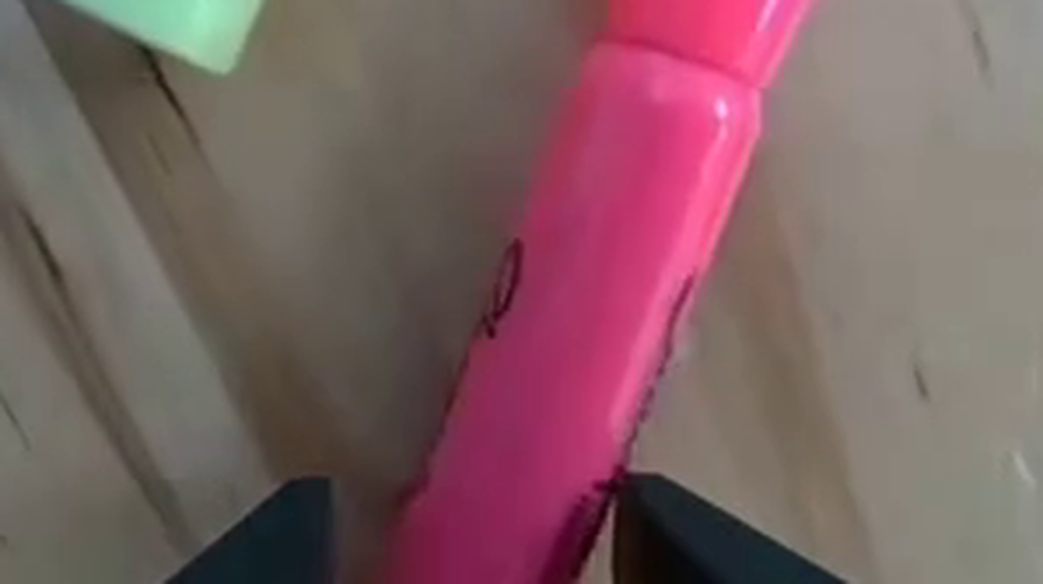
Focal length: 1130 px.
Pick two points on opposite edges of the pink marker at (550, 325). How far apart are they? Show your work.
Physical size ≈ 1.6 cm
Opposite edges: (490, 303), (661, 366)
Size in the image = sqrt((661 - 490)^2 + (366 - 303)^2) = 182 px
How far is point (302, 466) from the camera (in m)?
0.113
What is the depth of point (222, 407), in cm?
11.1
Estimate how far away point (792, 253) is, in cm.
11.2
